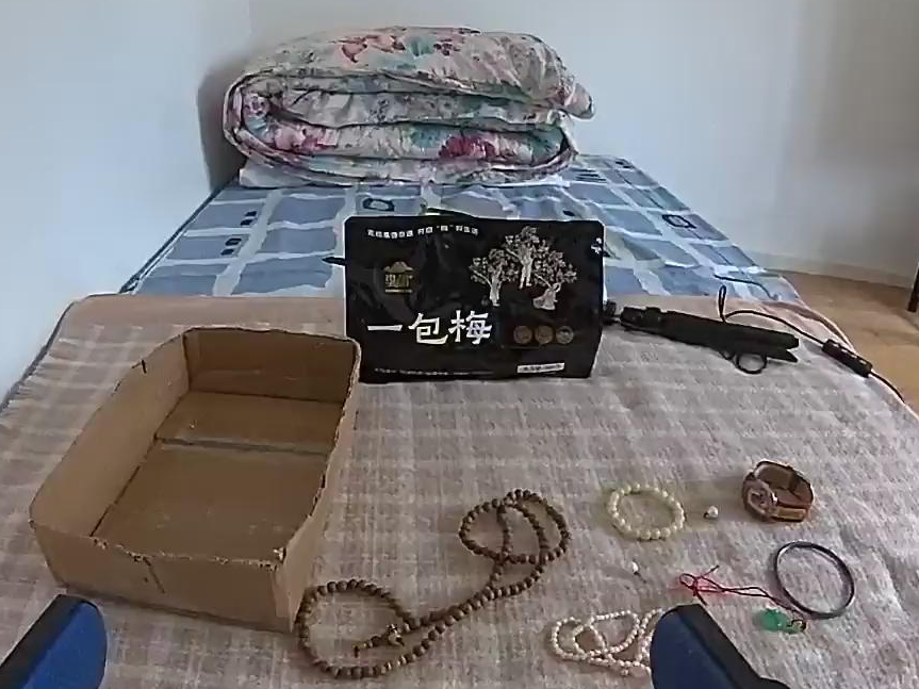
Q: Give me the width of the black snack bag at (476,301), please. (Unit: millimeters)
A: roughly 147 mm
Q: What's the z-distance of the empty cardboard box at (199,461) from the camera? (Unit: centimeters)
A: About 49.5 cm.
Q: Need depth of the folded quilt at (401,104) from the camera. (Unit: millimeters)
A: Estimated at 1198 mm.
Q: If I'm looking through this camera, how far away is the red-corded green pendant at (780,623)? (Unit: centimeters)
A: Approximately 34.9 cm.
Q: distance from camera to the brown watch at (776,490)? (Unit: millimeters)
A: I'd say 452 mm.
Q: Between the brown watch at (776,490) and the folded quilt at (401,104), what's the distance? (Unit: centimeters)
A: ~104.2 cm
